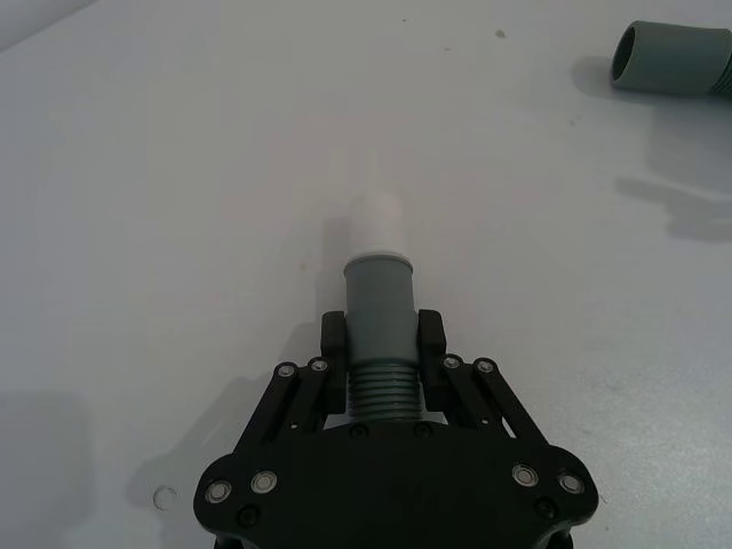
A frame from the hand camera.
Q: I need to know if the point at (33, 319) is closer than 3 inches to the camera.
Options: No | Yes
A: No
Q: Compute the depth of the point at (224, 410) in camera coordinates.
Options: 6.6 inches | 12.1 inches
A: 6.6 inches
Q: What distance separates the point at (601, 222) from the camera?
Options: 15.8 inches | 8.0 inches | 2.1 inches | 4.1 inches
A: 8.0 inches
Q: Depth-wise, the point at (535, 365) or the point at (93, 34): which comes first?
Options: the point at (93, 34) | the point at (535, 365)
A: the point at (535, 365)
